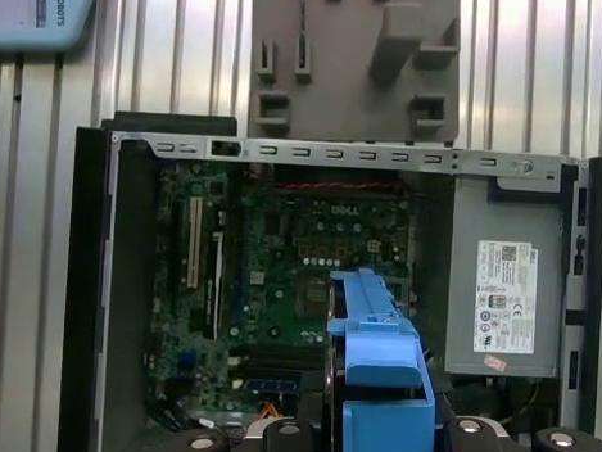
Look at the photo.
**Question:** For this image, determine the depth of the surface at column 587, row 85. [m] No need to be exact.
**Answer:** 0.50 meters

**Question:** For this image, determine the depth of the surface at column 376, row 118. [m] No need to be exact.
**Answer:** 0.50 meters

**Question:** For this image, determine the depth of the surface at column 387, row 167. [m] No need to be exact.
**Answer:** 0.34 meters

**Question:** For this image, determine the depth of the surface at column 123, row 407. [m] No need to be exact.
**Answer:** 0.42 meters

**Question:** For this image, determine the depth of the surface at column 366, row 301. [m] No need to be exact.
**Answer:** 0.18 meters

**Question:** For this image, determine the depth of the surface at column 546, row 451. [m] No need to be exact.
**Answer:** 0.11 meters

